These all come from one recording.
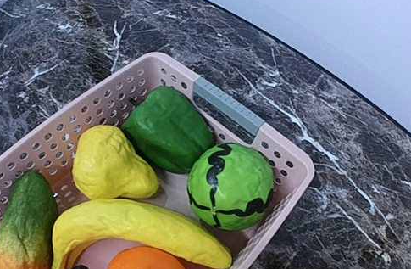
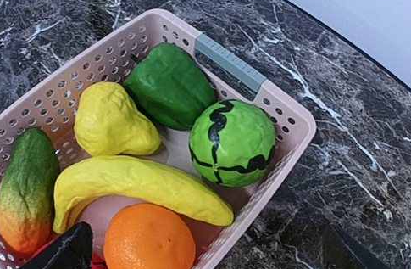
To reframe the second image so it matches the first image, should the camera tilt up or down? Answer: Up
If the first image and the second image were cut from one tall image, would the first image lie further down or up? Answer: Up
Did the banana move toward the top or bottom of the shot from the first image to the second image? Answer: Top
